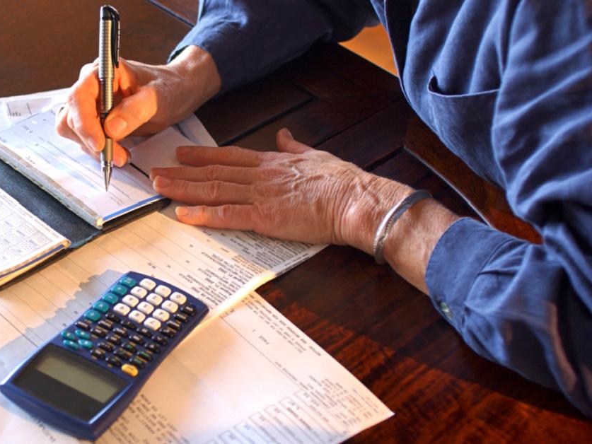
Depth of the blue calculator at 105,355 from the viewer?
Options: 400 mm | 195 mm | 818 mm
818 mm
From the camera, how far is the spot at 525,341?
Options: 325 mm | 1267 mm | 805 mm | 512 mm
805 mm
Tell me which of the shirt pocket and the calculator display screen is more distant from the lens.
Options: the shirt pocket | the calculator display screen
the shirt pocket
Give the depth of the calculator keypad relative to the camera.
Options: 210 mm | 105 mm | 838 mm | 419 mm
838 mm
